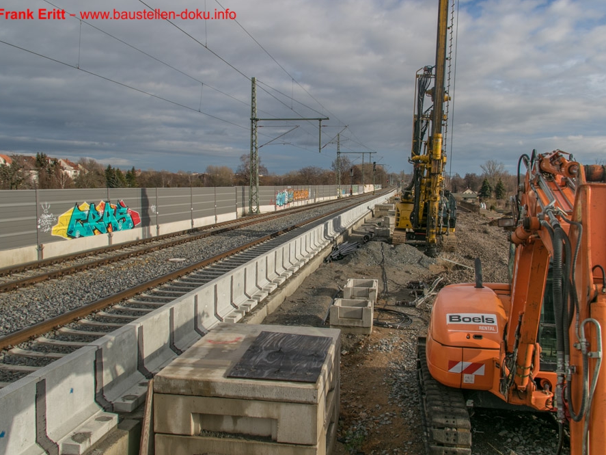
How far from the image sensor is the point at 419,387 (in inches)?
250

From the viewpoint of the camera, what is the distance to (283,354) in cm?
450

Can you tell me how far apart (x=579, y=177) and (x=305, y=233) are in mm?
12715

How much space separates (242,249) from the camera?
617 inches

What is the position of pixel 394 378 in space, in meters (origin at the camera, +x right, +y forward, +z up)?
(1.43, 7.06, -2.35)

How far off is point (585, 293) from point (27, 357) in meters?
6.37

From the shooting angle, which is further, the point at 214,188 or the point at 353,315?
the point at 214,188

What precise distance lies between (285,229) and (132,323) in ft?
55.2

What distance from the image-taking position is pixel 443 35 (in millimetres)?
17633

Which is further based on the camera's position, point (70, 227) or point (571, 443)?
point (70, 227)

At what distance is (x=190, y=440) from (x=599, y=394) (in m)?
3.15

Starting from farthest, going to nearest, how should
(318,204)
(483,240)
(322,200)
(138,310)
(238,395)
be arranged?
(322,200)
(318,204)
(483,240)
(138,310)
(238,395)

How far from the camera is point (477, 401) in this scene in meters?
5.26

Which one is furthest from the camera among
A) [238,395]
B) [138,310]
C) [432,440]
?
[138,310]

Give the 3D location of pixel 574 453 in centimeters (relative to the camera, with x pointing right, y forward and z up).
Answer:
(176, 291, -147)

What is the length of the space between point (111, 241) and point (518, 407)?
15110 millimetres

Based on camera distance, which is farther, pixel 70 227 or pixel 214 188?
pixel 214 188

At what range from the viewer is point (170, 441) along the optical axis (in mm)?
4002

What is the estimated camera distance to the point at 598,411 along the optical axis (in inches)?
107

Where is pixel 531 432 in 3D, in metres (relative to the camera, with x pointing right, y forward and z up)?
(2.85, 5.62, -2.56)

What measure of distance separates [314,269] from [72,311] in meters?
8.39

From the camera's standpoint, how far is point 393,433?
5.56 meters

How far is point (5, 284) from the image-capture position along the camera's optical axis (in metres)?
9.55
